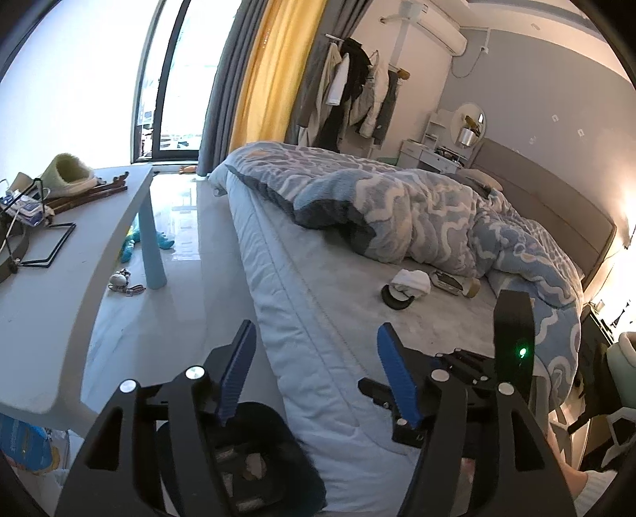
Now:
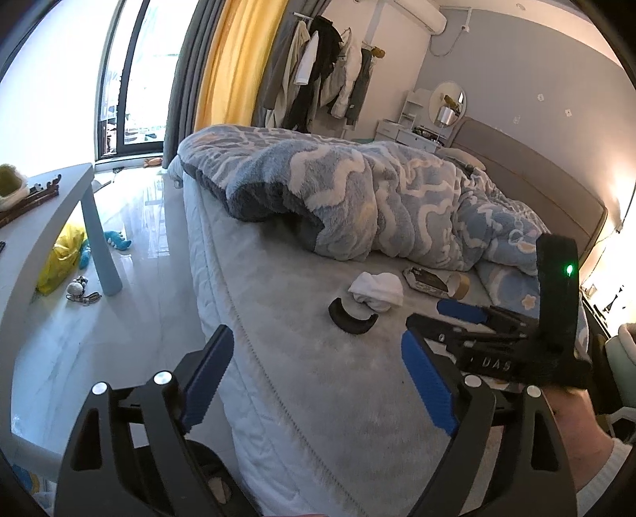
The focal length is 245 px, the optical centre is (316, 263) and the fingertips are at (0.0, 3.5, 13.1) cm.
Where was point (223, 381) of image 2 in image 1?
[291, 351]
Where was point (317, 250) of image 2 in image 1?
[366, 253]
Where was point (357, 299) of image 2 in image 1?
[397, 288]
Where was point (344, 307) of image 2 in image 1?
[390, 292]
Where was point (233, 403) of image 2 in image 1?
[301, 367]
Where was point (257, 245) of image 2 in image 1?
[322, 246]
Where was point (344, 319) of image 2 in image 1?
[390, 299]
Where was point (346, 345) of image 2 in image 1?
[392, 316]
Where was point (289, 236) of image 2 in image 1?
[343, 241]
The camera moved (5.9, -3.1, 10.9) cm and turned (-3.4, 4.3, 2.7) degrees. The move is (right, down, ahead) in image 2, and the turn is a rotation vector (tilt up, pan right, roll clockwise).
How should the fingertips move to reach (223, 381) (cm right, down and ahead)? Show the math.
In image 1: (291, 351)
Lens distortion: too large to triangulate
Estimated depth ≈ 27.7 cm
Right of the camera ≈ -12.1 cm
Down from the camera ≈ 15.5 cm
Offset = (right, down, depth) - fingertips = (-12.1, 15.5, 27.7) - (0.0, 3.5, 13.1) = (-12.1, 12.0, 14.6) cm
Between the fingers? no
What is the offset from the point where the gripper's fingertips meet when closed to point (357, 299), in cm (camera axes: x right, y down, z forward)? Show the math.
In image 1: (397, 288)
Lens distortion: small
Corrected for the turn = (397, 288) rotated by (3.4, -4.3, -2.7) degrees = (378, 270)
Disparity in y = 270 - 299 = -29 px
Pixels from centre = 270 - 263 = 7 px
Depth = (focal length · move down - pixels from centre · move ahead) / disparity = (245 · (-3.1) - 7 · 10.9) / (-29) = (-759.5 - 76.3) / (-29) = -835.8 / (-29) = 28.8 cm
Right of the camera = (x - centre x) · depth / focal length = (357 - 316) · 28.8 / 245 = 4.8 cm
Down from the camera = (y - centre y) · depth / focal length = (299 - 263) · 28.8 / 245 = 4.2 cm
Offset = (right, down, depth) - fingertips = (4.8, 4.2, 28.8) - (0.0, 3.5, 13.1) = (4.8, 0.7, 15.7) cm
Between the fingers? no
